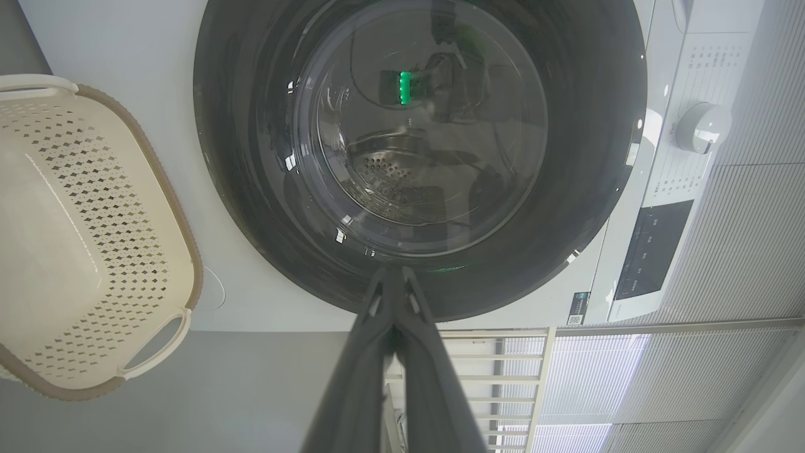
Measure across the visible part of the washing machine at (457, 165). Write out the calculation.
True span ≈ 63.6 cm
Endpoints: (206, 165), (710, 165)
Span in pixels = 710 - 206 = 504 px
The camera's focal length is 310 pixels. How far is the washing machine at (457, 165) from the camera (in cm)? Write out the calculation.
Depth = focal length · true span / span in pixels = 310 · 63.6 / 504 = 39.1 cm
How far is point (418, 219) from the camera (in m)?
0.429
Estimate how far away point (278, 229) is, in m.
0.403
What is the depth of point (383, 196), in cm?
41.9
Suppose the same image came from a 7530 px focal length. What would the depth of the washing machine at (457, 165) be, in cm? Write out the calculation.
Depth = focal length · true span / span in pixels = 7530 · 63.6 / 504 = 950.2 cm
